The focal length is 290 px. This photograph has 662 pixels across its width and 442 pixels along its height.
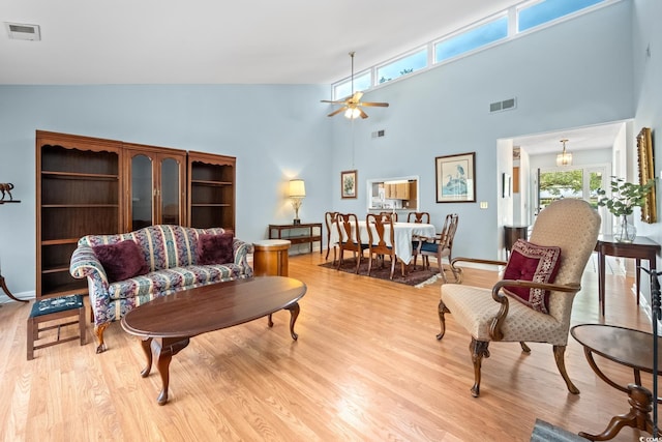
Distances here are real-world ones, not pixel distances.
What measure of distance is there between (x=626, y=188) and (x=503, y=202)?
7.32ft

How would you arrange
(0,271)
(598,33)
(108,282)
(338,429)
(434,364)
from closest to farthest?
(338,429), (434,364), (108,282), (0,271), (598,33)

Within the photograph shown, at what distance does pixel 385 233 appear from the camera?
4434mm

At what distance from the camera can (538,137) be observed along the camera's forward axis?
4.95 m

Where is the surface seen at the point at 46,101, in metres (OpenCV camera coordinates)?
(-3.50, -1.46, 3.58)

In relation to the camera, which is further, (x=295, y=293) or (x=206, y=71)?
(x=206, y=71)

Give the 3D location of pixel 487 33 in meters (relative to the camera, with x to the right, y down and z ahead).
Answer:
(2.67, -3.19, 4.96)

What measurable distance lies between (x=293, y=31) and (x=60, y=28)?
2.51m

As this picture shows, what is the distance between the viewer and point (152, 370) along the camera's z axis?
2031 millimetres

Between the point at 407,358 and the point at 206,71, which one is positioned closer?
the point at 407,358

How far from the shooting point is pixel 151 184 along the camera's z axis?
3947 mm

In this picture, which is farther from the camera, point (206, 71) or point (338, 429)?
point (206, 71)

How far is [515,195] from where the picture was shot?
24.5 feet

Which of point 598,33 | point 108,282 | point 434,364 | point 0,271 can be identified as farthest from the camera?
point 598,33

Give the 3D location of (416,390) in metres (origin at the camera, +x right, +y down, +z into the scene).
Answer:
(0.52, 1.04, 1.78)

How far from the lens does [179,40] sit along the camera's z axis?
336 cm

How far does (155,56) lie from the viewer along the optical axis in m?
3.57

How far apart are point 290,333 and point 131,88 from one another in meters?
4.27

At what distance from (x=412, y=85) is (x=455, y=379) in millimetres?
5618

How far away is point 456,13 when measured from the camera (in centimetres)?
457

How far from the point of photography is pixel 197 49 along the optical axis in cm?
370

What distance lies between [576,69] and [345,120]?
4363mm

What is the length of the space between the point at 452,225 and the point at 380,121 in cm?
325
